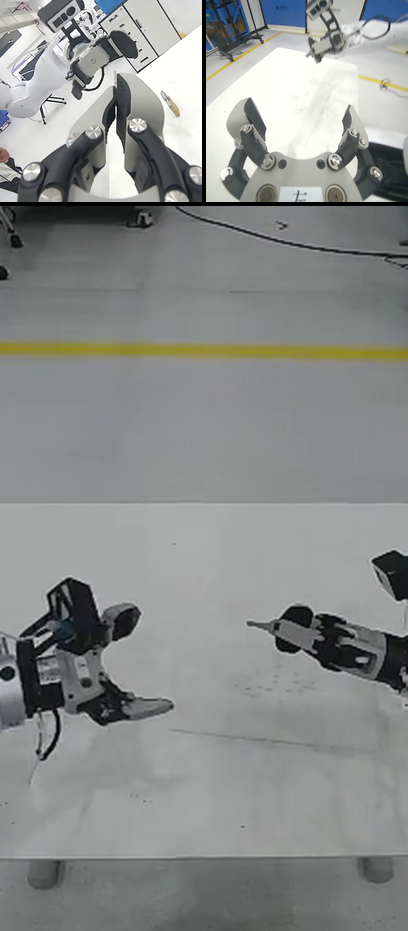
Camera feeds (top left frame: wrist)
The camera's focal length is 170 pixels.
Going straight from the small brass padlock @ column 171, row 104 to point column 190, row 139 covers 0.3 ft.
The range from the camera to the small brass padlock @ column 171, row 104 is 1.3 ft.
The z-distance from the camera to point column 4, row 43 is 18.7 ft.
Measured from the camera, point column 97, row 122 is 0.3 ft away.
